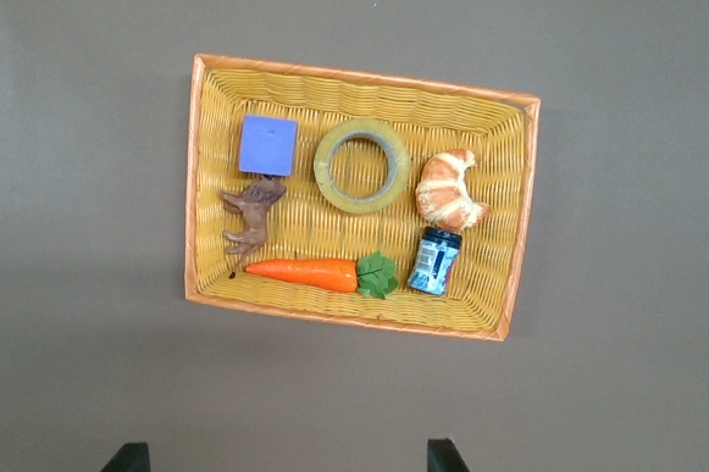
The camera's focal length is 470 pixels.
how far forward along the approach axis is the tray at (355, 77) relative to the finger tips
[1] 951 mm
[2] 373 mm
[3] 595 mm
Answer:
[2]
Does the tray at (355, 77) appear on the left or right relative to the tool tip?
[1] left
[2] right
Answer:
[2]
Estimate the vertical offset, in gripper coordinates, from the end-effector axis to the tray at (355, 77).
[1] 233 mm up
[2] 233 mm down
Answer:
[1]
